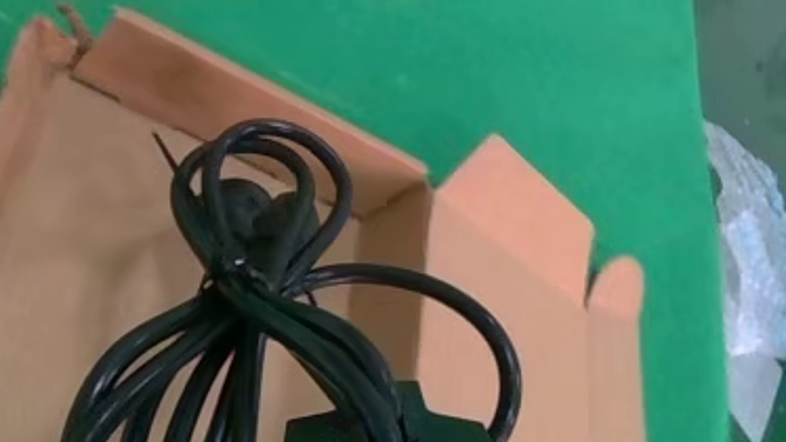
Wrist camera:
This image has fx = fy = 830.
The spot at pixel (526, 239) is 3cm above the table.
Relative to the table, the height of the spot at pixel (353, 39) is 0cm.
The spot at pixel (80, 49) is 2cm above the table.
